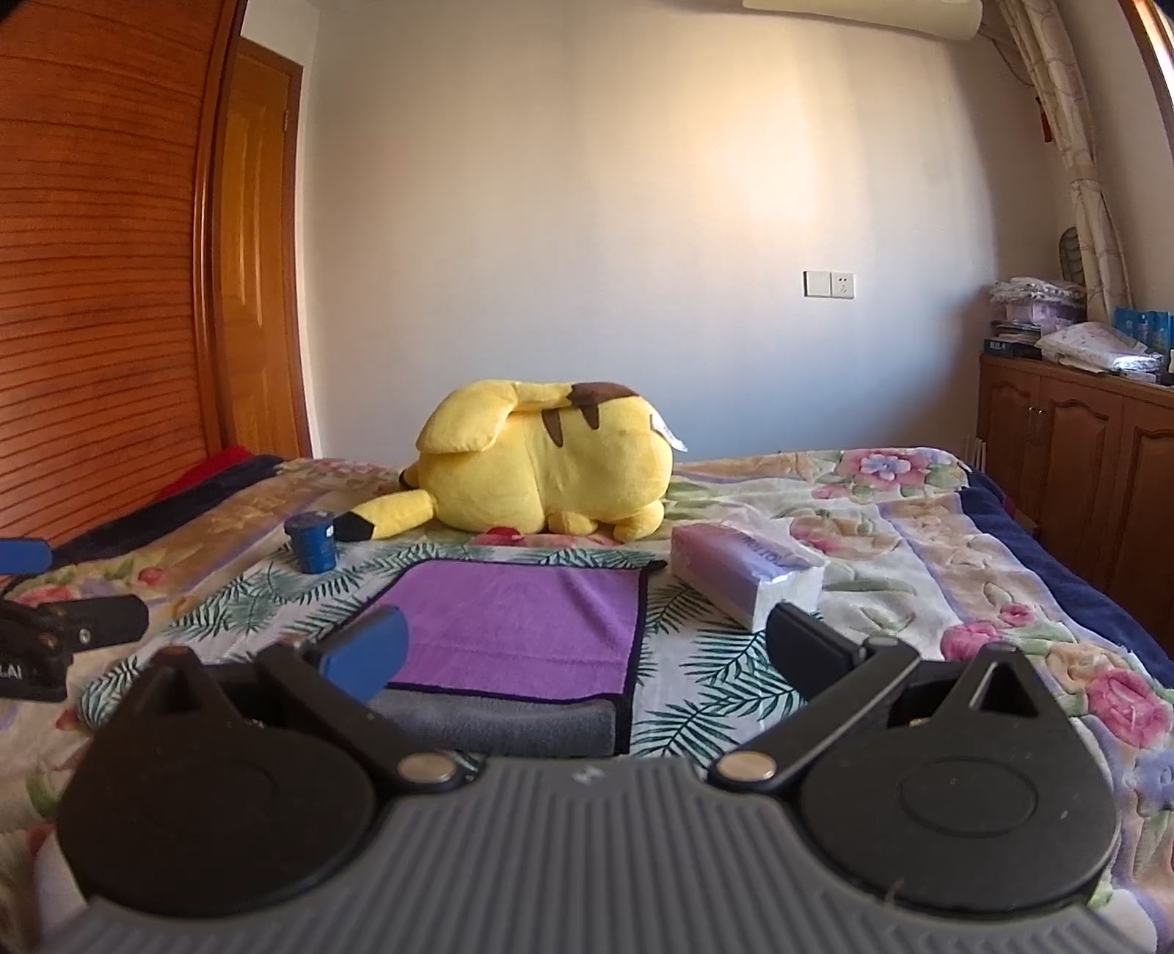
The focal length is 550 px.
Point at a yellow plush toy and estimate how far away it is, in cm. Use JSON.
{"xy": [569, 459], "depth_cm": 77.2}
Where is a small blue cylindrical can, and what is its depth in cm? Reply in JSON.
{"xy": [312, 528], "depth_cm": 60.0}
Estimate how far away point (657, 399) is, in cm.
176.5
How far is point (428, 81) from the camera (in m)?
1.553
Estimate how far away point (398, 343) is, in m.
1.858
